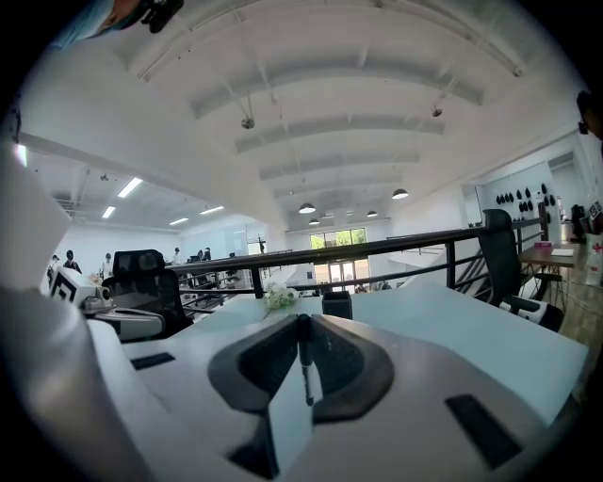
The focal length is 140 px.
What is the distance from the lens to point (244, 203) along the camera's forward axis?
387.7 centimetres

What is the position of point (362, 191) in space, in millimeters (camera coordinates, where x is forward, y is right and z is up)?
(5973, 2654, 2327)

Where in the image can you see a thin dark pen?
(305, 367)

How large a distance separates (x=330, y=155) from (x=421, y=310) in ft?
15.32

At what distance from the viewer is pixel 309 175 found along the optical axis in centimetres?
484.2

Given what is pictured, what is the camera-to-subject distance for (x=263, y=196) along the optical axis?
16.536 ft

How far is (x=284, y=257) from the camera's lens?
89.7 centimetres

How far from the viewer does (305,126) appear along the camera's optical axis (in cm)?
291.8

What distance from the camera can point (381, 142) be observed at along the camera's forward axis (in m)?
3.37

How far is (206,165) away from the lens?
2348 millimetres

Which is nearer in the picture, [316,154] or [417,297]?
[417,297]

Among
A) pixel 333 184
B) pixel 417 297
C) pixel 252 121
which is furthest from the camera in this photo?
pixel 333 184

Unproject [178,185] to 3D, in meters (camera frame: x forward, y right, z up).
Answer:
(1.753, -1.995, 0.912)

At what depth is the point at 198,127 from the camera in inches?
75.49

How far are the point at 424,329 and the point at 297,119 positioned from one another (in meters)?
3.92

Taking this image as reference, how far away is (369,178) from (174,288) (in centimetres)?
640.7

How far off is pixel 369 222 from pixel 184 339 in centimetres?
777.8
